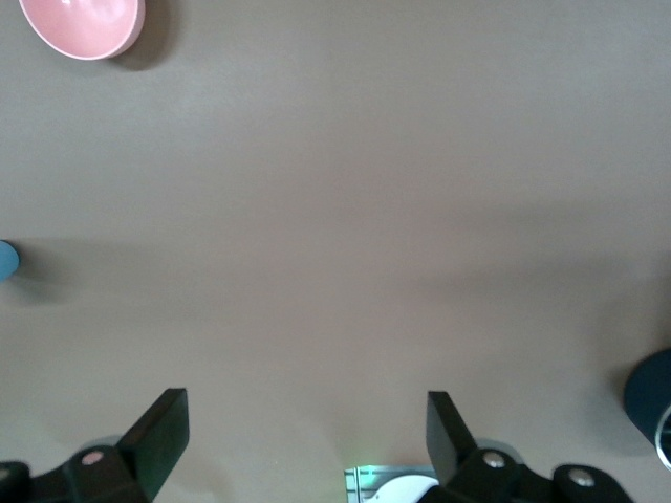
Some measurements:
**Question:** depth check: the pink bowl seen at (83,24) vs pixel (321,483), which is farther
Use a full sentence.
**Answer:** Looking at the pink bowl seen at (83,24) and pixel (321,483), the one further back is pixel (321,483).

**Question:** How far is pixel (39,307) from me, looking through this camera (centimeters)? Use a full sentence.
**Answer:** The camera sees pixel (39,307) at a depth of 62.9 centimeters.

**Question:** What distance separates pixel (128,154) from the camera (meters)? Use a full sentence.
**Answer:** Pixel (128,154) has a depth from the camera of 0.548 meters.

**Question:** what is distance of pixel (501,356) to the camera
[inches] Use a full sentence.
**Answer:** In camera coordinates, pixel (501,356) has a depth of 24.0 inches.

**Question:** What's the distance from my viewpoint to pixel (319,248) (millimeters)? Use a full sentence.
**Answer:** The camera is separated from pixel (319,248) by 574 millimeters.

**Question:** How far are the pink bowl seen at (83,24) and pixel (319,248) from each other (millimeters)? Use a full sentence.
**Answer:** A string stretched from the pink bowl seen at (83,24) to pixel (319,248) would measure 406 millimeters.

